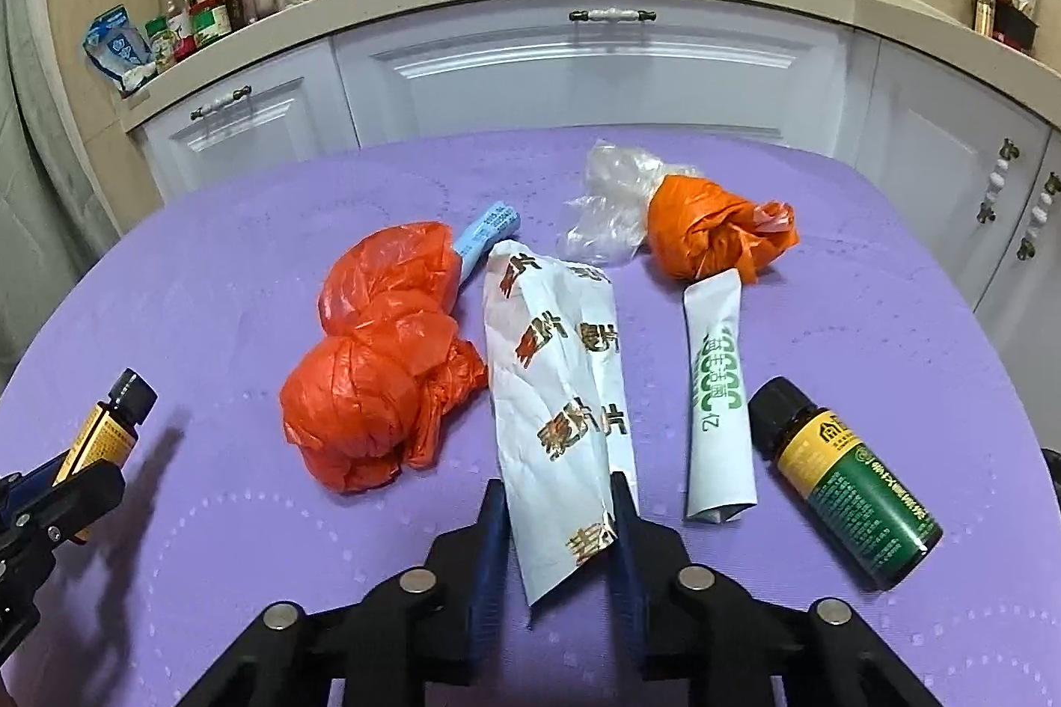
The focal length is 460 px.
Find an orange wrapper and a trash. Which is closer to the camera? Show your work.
Orange wrapper: pixel (704, 233), depth ~ 15.6 cm
Trash: pixel (563, 421), depth ~ 11.2 cm
Depths: 11.2 < 15.6
Closer to the camera: trash
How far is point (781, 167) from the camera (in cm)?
26.6
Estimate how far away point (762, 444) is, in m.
0.129
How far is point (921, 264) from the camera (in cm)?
19.7
